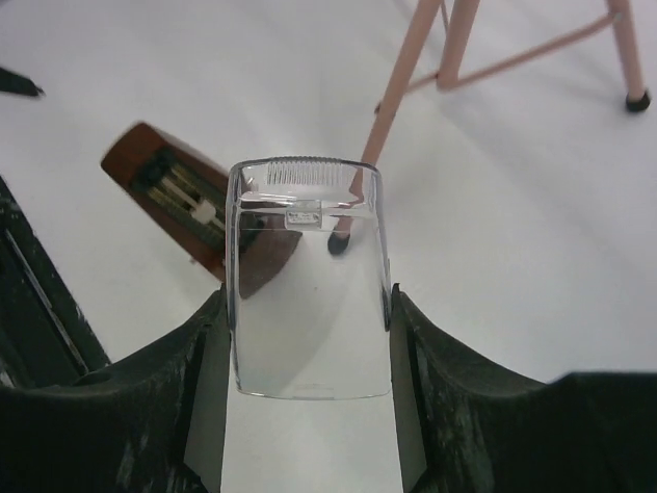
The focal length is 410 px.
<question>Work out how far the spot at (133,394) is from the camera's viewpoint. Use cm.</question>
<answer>6.5 cm</answer>
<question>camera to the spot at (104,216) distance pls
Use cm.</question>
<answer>45.3 cm</answer>
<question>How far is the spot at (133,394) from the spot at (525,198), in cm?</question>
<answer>41.6 cm</answer>
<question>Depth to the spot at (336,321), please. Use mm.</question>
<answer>131 mm</answer>
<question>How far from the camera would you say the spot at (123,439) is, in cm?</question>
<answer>6.1 cm</answer>
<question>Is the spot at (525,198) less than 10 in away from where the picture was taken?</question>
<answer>no</answer>
